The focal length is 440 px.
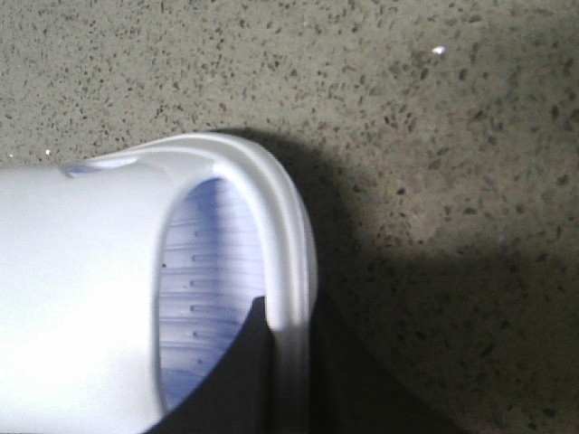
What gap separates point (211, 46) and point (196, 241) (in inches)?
3.01

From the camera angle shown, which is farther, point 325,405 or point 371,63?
point 371,63

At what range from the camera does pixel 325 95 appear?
14.4cm

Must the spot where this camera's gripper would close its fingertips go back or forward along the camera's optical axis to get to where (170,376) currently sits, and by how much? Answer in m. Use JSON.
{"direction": "forward", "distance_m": 0.030}

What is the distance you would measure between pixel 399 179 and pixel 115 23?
151 millimetres

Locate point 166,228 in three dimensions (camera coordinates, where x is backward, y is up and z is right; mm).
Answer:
(-129, -6, -37)

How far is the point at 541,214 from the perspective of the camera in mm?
112

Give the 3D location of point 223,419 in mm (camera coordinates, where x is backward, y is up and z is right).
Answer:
(-64, -31, -10)

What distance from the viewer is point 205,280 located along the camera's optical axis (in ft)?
0.489

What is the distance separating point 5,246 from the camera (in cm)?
14.5

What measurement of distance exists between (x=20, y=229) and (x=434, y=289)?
0.131 m

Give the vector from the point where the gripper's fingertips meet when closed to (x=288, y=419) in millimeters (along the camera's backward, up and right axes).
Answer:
(32, -9, -2)

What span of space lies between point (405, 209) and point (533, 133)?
0.038 m

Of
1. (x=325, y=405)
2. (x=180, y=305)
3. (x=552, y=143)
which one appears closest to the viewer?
(x=325, y=405)

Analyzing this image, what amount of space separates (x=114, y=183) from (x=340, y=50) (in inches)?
3.31

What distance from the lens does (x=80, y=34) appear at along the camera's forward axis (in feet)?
0.699

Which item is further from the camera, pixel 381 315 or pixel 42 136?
pixel 42 136

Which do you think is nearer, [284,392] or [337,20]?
[284,392]

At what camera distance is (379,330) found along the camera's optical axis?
0.430ft

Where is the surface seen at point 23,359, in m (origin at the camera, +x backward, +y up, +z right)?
(-0.136, -0.046, -0.082)

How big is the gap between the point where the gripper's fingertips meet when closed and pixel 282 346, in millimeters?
27

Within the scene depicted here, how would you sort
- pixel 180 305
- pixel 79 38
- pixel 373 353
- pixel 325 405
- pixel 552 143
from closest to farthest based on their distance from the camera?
1. pixel 325 405
2. pixel 552 143
3. pixel 373 353
4. pixel 180 305
5. pixel 79 38

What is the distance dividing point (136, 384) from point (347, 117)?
9.9 centimetres

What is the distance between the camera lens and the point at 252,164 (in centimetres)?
12.3

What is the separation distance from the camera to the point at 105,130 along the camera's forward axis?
0.200m

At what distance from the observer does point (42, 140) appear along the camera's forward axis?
22.5 cm

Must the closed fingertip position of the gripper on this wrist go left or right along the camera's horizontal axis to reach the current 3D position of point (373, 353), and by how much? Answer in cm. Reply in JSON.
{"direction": "right", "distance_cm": 2.3}
